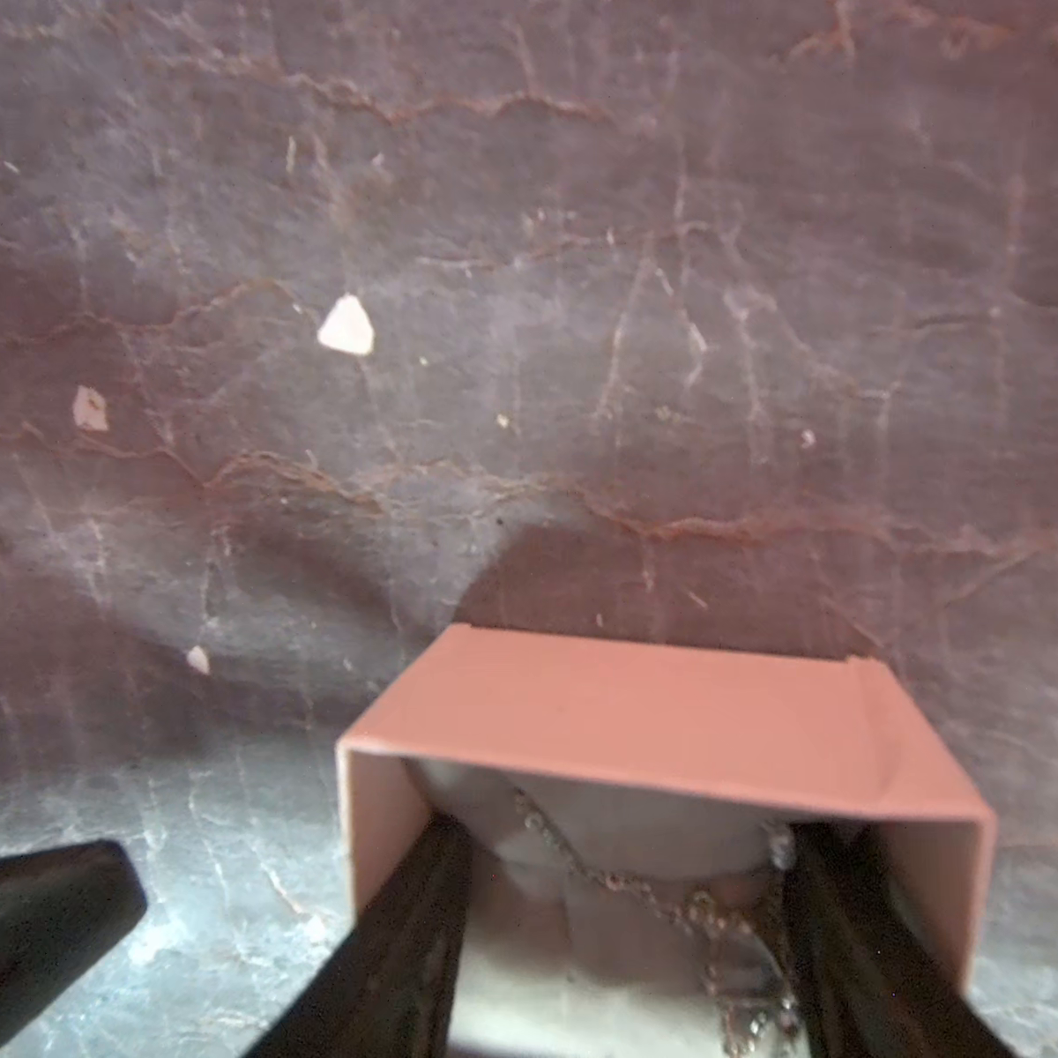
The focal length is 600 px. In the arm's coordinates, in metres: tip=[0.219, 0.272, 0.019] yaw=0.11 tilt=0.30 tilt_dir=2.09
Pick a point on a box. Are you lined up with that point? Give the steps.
Box: at (806, 736)
Going straight down, the gripper lands at: (627, 812)
Error right in the picture ≈ 0.025 m
Error up in the picture ≈ 0.028 m
Picture right, in the arm's axes = (cos(yaw), sin(yaw)) = (cos(0.11), sin(0.11)) = (0.994, 0.110)
Picture up, in the arm's axes = (-sin(yaw), cos(yaw)) = (-0.110, 0.994)
Move = error right × picture right + error up × picture up = 0.025 × (0.994, 0.110) + 0.028 × (-0.110, 0.994) = (0.022, 0.031) m
Target = tip + move = (0.219, 0.272) + (0.022, 0.031) = (0.241, 0.303) m
Length of the move = √(0.022² + 0.031²) = 0.038 m
Lined up (within 0.02 m)? 0.038 ≥ 0.02, so no
